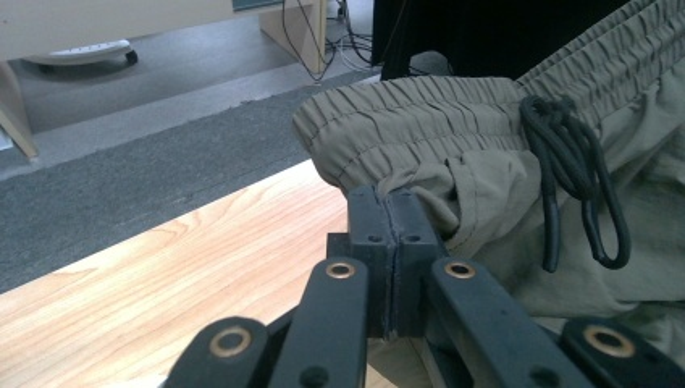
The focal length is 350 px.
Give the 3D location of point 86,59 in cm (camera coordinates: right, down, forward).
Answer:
(-109.1, -57.3, 147.6)

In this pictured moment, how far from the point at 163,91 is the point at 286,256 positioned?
4.726 ft

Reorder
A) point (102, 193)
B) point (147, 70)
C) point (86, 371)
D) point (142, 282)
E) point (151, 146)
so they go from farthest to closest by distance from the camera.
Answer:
1. point (147, 70)
2. point (151, 146)
3. point (102, 193)
4. point (142, 282)
5. point (86, 371)

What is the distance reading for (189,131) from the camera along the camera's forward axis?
1.332m

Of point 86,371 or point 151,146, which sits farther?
point 151,146

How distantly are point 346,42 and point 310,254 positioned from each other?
1830 mm

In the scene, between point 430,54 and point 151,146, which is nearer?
point 151,146

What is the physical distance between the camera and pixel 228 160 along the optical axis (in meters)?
1.249

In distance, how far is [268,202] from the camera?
14.85 inches

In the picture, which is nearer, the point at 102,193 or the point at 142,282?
the point at 142,282

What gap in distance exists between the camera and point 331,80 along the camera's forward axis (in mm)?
1662

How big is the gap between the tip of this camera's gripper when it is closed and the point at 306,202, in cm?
27.3

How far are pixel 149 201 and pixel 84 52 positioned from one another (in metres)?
0.854

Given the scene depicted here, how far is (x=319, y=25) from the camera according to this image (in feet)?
4.963

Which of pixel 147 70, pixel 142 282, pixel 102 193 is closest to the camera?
pixel 142 282

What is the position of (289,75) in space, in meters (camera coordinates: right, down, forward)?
(-0.252, -0.562, 1.657)

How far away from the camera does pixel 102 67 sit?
5.140 feet

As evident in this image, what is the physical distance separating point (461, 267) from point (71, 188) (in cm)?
136.8

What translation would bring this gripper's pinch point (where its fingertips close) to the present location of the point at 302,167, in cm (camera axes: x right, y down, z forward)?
(-5.7, -3.9, 30.4)

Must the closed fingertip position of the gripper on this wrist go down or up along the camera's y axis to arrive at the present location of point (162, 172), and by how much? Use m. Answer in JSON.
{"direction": "up", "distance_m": 0.081}

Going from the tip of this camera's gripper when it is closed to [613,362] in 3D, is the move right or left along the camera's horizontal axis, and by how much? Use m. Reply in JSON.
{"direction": "right", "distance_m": 0.029}

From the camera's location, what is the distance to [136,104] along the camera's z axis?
4.646 ft

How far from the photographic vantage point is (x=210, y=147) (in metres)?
1.285

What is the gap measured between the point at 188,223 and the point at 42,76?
167.7cm

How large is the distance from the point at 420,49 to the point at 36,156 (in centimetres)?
147.4

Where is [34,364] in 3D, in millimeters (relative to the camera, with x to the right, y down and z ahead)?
(-228, 126, 257)

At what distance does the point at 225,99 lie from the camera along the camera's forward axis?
149.0cm
